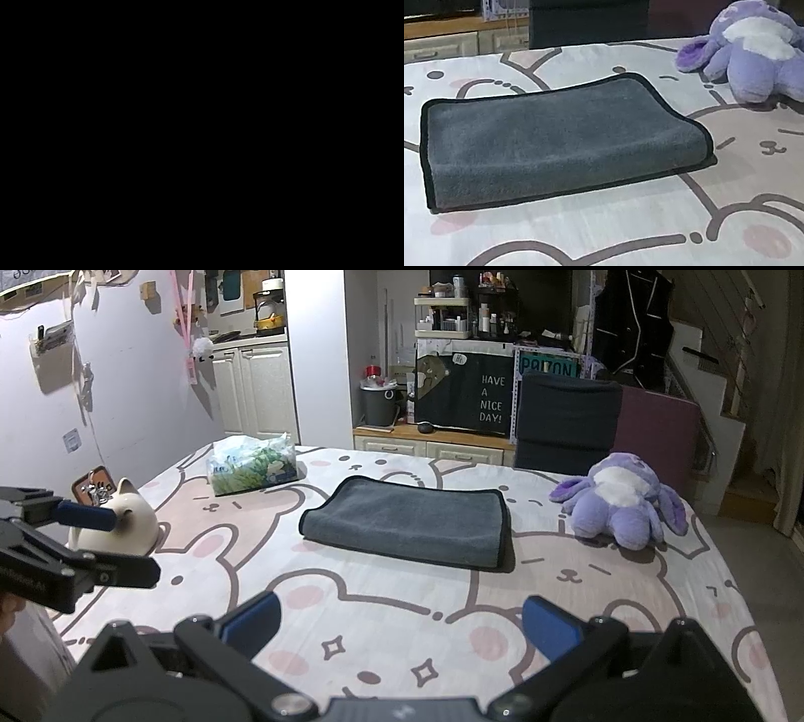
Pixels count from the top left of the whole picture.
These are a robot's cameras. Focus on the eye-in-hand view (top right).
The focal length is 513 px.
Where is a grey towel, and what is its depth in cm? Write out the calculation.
Position in the image: (561, 141)
Edge pixels: (420, 160), (696, 121)
Size in pixels = √((696 - 420)² + (160 - 121)²) = 279 px
Actual size ≈ 30.6 cm
Distance = focal length × actual size / size in pixels = 513 × 30.6 / 279 = 56.3 cm
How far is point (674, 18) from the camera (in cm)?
219.6
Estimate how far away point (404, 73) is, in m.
0.706
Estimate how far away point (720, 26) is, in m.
0.755
